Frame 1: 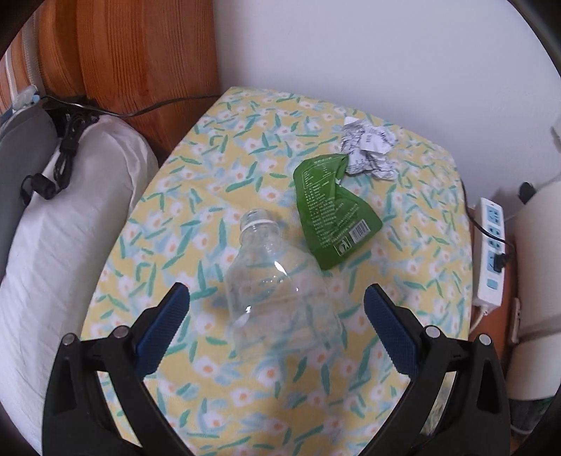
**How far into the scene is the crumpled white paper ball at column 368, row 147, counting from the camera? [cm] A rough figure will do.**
18

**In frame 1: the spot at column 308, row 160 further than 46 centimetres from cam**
No

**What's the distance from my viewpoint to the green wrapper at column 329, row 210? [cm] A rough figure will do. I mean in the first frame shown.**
17

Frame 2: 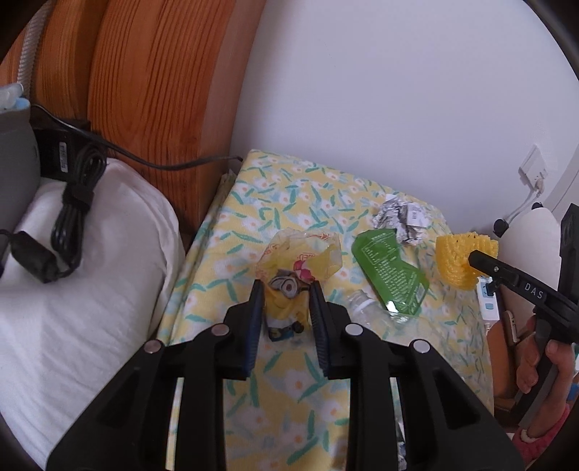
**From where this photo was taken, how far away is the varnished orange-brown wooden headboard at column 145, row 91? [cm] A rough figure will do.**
13

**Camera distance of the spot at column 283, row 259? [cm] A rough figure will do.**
12

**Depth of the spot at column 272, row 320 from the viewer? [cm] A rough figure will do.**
11

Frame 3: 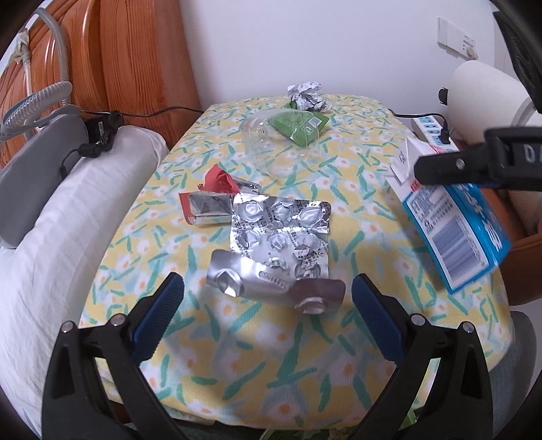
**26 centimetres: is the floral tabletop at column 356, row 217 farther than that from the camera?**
No

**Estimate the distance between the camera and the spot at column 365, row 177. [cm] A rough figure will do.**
20

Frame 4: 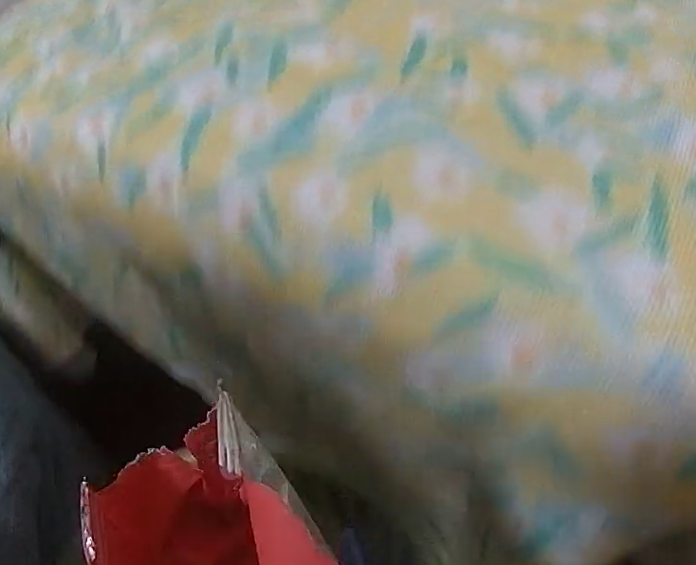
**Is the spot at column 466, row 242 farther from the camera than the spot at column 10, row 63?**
No

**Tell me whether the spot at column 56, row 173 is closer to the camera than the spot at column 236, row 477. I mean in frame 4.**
No

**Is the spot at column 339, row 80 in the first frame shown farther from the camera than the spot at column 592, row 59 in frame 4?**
Yes

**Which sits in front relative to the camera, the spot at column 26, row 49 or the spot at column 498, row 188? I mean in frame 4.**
spot at column 498, row 188

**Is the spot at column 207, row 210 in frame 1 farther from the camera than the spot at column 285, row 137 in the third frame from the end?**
No

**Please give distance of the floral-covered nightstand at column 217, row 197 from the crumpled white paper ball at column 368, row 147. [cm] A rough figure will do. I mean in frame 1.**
15

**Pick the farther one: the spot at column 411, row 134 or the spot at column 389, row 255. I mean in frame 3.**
spot at column 411, row 134

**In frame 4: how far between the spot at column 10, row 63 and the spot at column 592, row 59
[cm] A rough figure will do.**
26

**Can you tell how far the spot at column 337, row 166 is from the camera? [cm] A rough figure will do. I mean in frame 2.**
37

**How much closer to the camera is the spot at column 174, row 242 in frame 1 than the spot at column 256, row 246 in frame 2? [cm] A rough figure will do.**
3

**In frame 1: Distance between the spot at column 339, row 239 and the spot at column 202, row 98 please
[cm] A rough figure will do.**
28

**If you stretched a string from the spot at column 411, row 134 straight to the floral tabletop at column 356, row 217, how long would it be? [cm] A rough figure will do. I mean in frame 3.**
23

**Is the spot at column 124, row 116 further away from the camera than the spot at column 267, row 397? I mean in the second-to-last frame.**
Yes

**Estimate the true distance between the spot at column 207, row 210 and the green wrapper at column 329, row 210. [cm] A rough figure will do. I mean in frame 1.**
11

